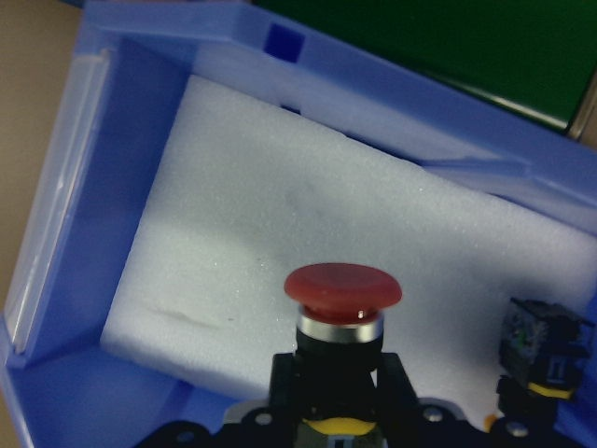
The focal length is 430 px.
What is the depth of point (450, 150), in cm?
17.0
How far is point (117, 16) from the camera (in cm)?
17.2
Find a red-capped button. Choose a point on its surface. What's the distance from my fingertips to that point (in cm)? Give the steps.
Where the fingertips would meet: at (334, 380), depth ≈ 16.0 cm
Red-capped button: at (339, 293), depth ≈ 15.0 cm
Ahead = object depth - fingertip depth = 15.0 - 16.0 = -1.0 cm
Right of the fingertips ≈ 0.1 cm
Down from the fingertips ≈ -3.4 cm
Straight-line distance = √(ahead² + right² + down²) = √((-1.0)² + 0.1² + (-3.4)²) = 3.5 cm
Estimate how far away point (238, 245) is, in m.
0.25
